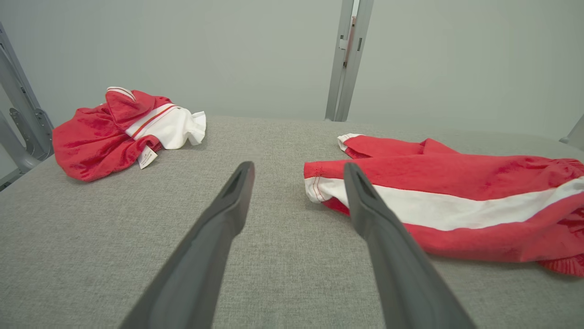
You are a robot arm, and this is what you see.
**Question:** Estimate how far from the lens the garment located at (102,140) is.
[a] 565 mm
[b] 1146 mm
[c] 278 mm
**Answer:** c

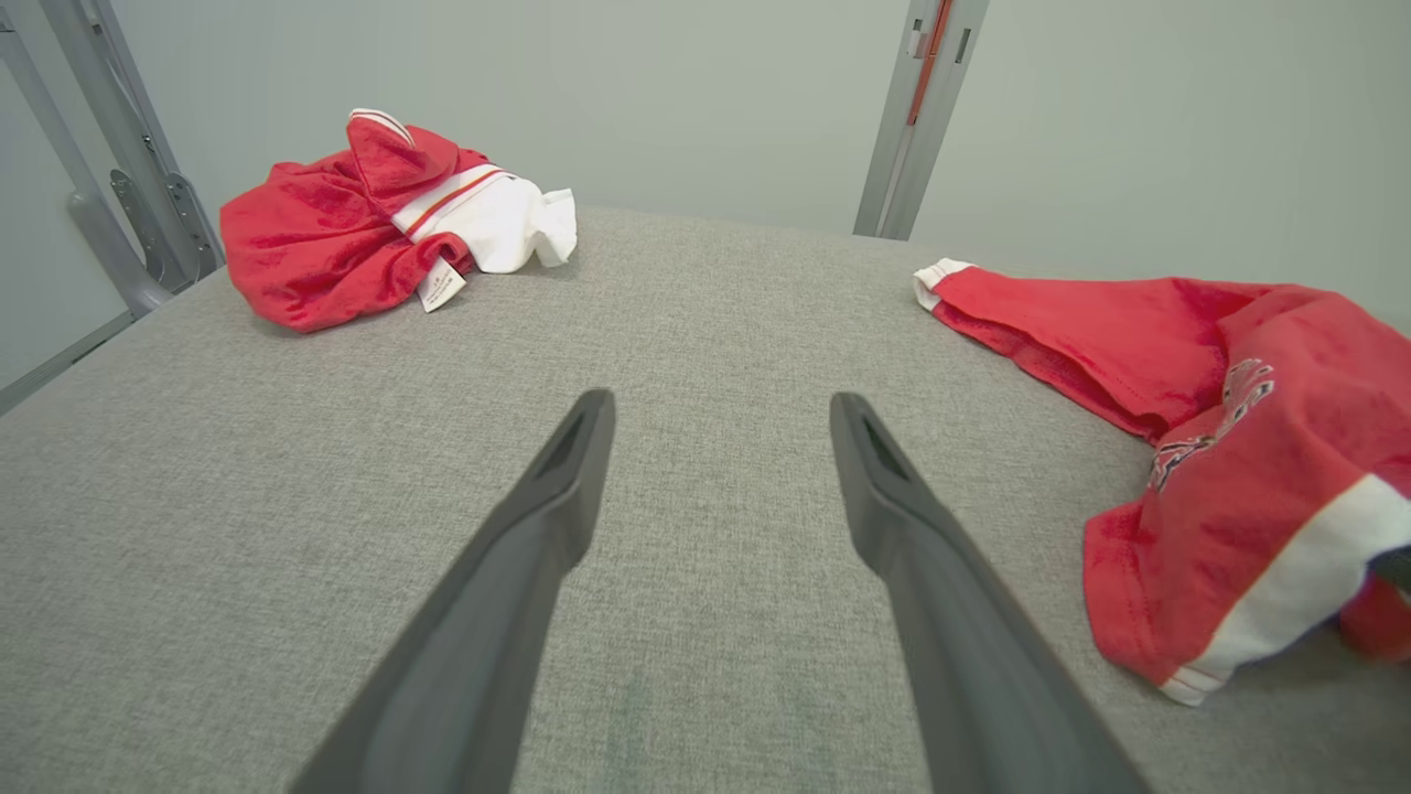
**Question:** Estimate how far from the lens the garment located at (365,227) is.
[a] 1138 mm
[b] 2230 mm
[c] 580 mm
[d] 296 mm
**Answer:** d

